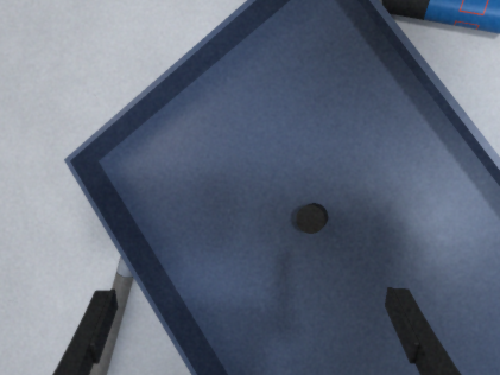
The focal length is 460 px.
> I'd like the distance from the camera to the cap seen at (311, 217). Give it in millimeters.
275mm
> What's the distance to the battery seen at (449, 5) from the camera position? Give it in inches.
9.8in
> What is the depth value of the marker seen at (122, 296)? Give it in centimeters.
32.5cm
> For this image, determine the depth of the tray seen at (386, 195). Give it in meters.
0.277m
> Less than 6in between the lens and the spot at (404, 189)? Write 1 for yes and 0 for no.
0
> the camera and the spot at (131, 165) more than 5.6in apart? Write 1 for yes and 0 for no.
1
